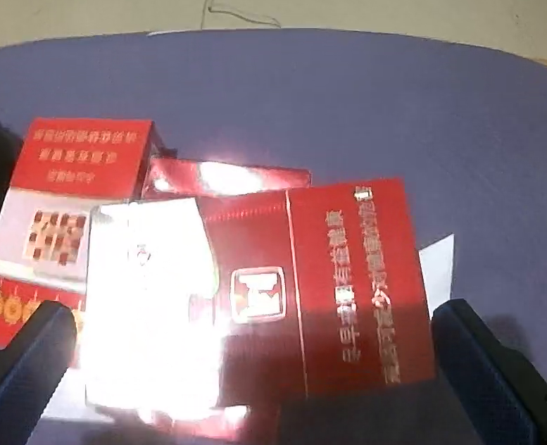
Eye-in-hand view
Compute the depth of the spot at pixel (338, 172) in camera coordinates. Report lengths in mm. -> around 221 millimetres
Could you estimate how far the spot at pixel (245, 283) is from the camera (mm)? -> around 139 millimetres
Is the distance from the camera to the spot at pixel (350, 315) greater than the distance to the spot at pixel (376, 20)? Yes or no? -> no
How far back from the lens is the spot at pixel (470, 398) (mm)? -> around 88 millimetres
